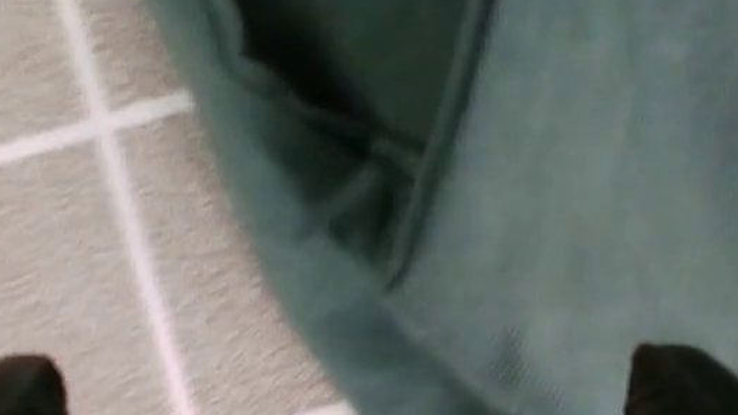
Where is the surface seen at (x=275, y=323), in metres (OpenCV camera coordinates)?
(-0.013, 0.016, 0.181)

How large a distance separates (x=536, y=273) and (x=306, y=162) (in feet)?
0.116

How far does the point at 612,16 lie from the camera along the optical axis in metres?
0.173

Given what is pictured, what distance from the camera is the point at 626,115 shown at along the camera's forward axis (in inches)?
6.92

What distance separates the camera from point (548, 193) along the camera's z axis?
6.98 inches

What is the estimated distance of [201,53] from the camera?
0.171 meters

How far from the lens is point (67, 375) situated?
18.0 cm

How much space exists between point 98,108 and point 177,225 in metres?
0.019

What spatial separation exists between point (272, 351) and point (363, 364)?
1.3 cm

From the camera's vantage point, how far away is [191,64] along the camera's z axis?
0.172m

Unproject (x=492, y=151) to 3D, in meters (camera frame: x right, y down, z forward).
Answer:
(0.017, -0.008, 0.176)

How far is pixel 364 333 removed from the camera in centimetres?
17.9

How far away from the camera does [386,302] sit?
0.582 feet

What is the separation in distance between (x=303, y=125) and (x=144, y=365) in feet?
0.134

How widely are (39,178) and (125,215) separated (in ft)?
0.042

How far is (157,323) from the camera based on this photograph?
0.180m

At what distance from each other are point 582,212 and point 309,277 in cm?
3.8

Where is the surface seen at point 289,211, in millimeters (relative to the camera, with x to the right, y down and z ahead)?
(-11, 0, 174)
